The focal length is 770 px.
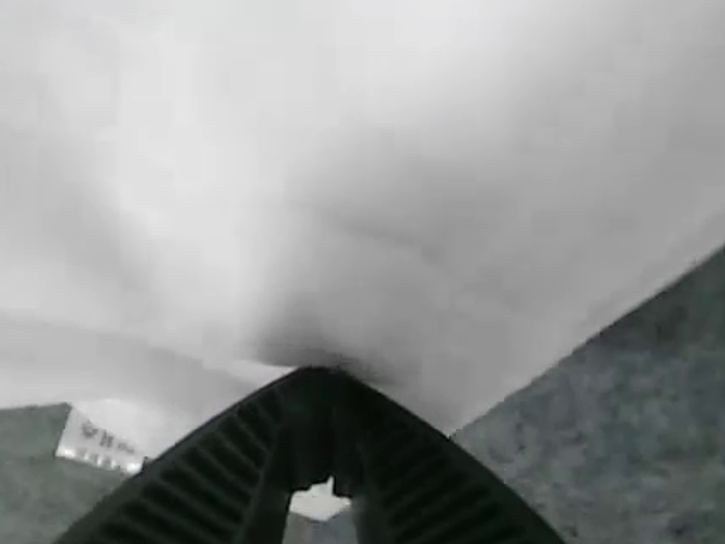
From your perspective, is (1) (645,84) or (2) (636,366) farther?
(2) (636,366)

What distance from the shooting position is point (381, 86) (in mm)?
100

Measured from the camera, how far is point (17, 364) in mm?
136

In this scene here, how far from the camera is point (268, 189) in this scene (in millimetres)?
111

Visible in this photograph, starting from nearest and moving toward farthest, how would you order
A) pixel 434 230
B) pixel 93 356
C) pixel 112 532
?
pixel 112 532, pixel 434 230, pixel 93 356

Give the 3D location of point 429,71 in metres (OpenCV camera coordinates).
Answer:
(0.009, -0.026, 0.098)

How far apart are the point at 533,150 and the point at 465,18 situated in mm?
20

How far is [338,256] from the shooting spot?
117 mm

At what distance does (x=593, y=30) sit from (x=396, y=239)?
40 mm

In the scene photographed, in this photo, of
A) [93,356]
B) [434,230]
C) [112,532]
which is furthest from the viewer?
[93,356]

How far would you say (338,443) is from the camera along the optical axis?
0.117m

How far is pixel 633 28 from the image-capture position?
0.092 m

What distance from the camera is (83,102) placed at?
0.345ft

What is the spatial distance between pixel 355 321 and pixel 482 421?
0.099ft

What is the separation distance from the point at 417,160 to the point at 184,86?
0.032m

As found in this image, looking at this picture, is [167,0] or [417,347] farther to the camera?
[417,347]

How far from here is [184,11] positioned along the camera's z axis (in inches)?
3.80

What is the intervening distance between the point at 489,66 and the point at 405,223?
1.03 inches

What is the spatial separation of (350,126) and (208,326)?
4.4 cm

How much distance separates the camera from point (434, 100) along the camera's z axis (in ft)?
0.329

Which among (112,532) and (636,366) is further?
(636,366)

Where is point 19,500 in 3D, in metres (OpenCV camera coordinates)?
(-0.069, 0.046, 0.159)

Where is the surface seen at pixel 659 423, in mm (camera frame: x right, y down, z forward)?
(50, 26, 130)
